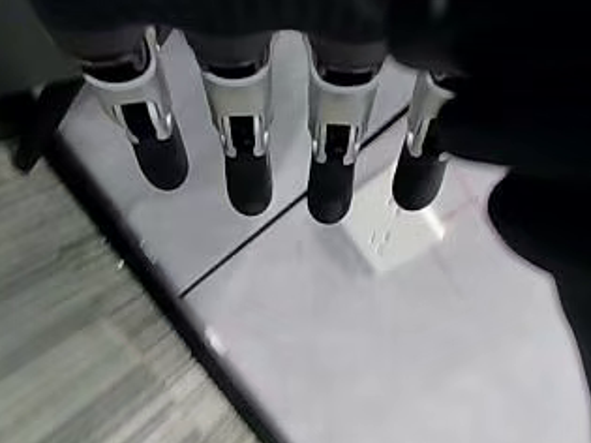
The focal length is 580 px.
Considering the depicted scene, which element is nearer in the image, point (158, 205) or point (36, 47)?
point (36, 47)

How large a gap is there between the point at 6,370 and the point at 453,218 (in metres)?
0.526

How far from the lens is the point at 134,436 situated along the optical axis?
28.25 inches

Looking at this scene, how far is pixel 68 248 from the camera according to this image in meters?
0.804

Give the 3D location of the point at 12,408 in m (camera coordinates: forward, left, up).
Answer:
(0.653, 0.322, -0.212)

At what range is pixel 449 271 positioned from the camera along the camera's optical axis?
0.598 metres

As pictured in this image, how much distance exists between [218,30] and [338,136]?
0.078 meters

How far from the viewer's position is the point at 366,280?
0.655 m

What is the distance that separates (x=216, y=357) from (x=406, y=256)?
1.149 ft

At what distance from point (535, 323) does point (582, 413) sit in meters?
0.107

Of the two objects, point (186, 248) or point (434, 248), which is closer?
point (434, 248)

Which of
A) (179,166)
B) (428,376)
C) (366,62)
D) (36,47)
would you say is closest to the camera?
(366,62)

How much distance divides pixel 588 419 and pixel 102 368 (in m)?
0.570

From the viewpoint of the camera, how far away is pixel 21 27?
440mm

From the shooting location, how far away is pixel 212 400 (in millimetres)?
811

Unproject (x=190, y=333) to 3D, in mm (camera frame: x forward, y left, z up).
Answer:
(836, 152, -162)

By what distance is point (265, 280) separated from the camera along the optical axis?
2.413ft

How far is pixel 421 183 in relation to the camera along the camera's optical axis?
17.5cm

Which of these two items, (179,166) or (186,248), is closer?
(179,166)

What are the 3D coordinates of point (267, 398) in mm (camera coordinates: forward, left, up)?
(803, 40, -250)

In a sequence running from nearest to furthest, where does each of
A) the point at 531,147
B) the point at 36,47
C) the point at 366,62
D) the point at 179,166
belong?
the point at 531,147, the point at 366,62, the point at 179,166, the point at 36,47

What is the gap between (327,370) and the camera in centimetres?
72.8

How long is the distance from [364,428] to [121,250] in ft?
1.386
